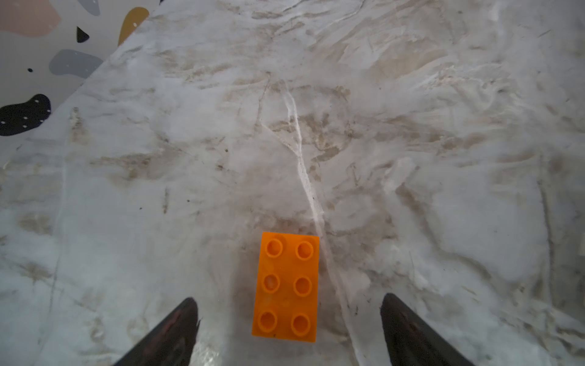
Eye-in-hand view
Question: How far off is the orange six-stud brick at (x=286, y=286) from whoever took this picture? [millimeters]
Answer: 107mm

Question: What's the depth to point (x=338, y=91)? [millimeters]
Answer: 158mm

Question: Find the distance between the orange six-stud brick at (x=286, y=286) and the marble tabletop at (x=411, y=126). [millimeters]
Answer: 133mm

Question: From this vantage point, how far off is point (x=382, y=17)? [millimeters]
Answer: 174mm

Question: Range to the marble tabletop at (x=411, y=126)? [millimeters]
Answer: 148mm

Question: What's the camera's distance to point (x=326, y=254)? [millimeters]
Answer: 128mm

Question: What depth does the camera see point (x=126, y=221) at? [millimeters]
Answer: 140mm

